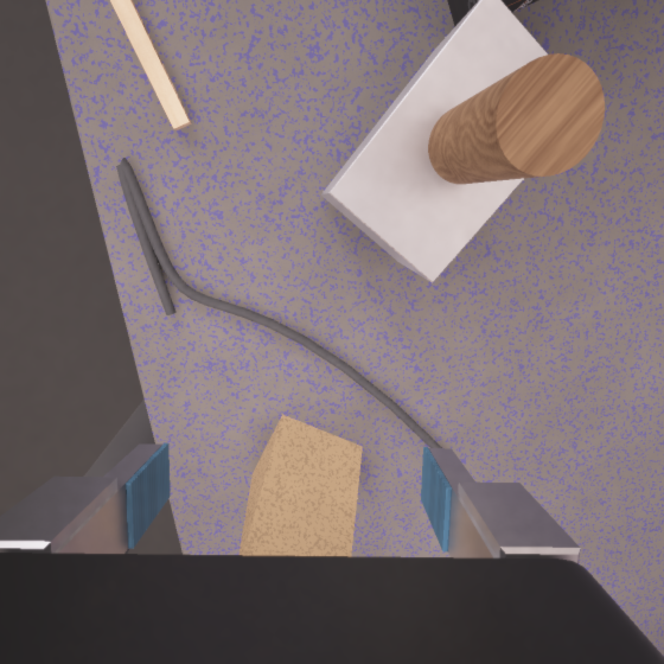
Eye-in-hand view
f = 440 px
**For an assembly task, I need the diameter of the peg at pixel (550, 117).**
32 millimeters

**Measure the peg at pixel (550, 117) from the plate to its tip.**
68 millimeters

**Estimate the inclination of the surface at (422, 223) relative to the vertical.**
90°

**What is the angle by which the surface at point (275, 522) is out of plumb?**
27°

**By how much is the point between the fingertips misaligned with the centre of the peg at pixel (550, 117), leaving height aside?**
144 millimeters

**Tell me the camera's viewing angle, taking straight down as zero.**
17°

